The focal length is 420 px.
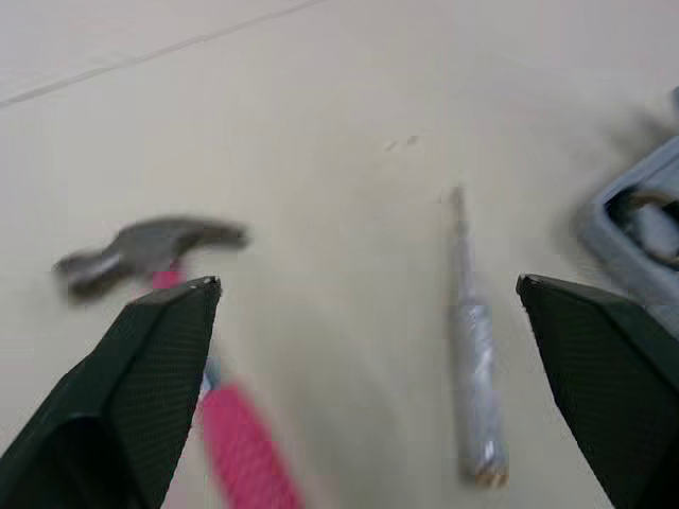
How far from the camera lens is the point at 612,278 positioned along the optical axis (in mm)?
195

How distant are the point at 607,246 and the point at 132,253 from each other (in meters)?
0.216

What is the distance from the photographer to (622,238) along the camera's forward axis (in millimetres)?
191

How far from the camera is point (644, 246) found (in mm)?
193

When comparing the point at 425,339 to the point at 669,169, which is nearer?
the point at 425,339

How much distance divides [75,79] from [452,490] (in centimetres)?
29.0

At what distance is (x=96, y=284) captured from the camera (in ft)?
0.579

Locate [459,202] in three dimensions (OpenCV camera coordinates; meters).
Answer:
(0.062, -0.029, 0.212)

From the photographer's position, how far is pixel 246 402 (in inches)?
6.17

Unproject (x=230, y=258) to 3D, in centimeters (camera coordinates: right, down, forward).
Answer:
(-5.0, 0.0, 19.2)

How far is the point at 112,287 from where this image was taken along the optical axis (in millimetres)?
181

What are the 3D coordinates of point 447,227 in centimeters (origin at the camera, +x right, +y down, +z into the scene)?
(5.4, -1.5, 20.5)

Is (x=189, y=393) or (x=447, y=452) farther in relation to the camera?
(x=447, y=452)

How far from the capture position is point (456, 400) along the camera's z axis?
0.168 metres

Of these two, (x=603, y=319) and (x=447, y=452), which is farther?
(x=447, y=452)

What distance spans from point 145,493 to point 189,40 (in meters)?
0.272

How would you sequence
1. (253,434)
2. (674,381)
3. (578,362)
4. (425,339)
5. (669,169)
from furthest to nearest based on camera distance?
(669,169) > (425,339) > (253,434) > (578,362) > (674,381)

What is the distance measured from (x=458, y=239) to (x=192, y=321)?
5.86 inches

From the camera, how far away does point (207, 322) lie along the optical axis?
0.095 meters

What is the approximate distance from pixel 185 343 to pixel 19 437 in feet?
0.096

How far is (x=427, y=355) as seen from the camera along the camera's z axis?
17.7 centimetres

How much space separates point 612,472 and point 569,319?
0.027 m

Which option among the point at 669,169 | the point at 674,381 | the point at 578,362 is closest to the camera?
the point at 674,381
